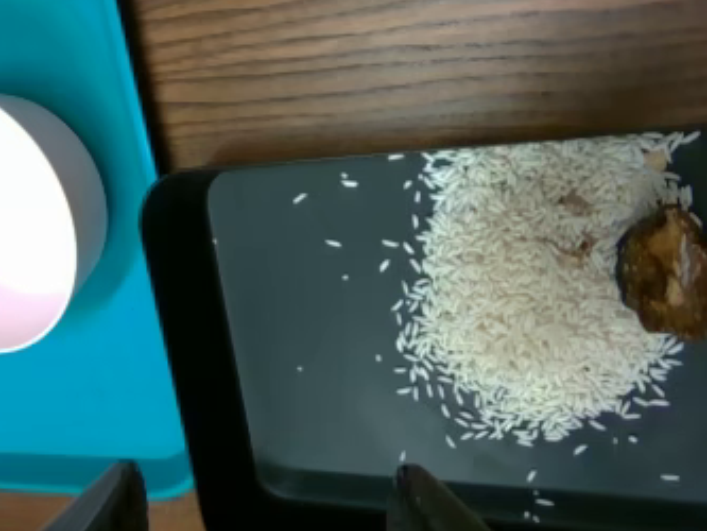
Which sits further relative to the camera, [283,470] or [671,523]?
[283,470]

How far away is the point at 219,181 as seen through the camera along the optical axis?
292 mm

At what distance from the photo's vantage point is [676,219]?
0.24 m

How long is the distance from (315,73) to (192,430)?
0.521 ft

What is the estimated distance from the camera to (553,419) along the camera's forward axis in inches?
11.55

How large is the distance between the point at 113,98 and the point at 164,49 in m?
0.03

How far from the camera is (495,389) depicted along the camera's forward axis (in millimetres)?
294

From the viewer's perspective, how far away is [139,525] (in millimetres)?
94

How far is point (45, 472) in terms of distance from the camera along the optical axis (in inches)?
14.37

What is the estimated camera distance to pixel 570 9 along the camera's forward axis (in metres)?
0.24

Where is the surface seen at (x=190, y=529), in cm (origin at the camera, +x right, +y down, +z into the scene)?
(-8.9, 14.3, 36.7)

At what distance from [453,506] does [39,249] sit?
28.3 cm

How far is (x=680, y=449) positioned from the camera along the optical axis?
28.6 cm

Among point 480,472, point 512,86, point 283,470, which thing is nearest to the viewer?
point 512,86

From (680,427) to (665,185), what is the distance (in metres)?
0.10

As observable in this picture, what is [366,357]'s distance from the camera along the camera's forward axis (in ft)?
1.00

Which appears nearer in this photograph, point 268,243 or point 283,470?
point 268,243

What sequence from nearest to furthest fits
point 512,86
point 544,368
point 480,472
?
point 512,86, point 544,368, point 480,472

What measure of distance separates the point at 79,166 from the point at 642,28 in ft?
0.72

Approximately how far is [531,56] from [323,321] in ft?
0.44

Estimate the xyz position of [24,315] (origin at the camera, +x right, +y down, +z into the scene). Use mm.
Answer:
(-152, 23, 303)

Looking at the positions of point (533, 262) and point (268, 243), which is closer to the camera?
point (533, 262)

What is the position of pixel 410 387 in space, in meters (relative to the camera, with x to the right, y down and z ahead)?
(0.023, 0.052, 0.304)
